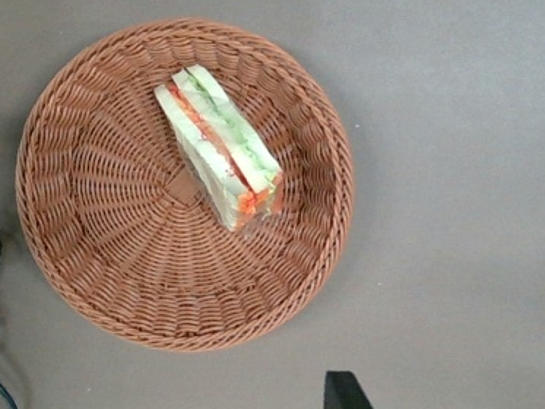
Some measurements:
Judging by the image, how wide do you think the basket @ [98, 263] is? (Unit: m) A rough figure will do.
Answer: Roughly 0.29 m.
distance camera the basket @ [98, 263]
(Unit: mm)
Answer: Close to 547 mm.
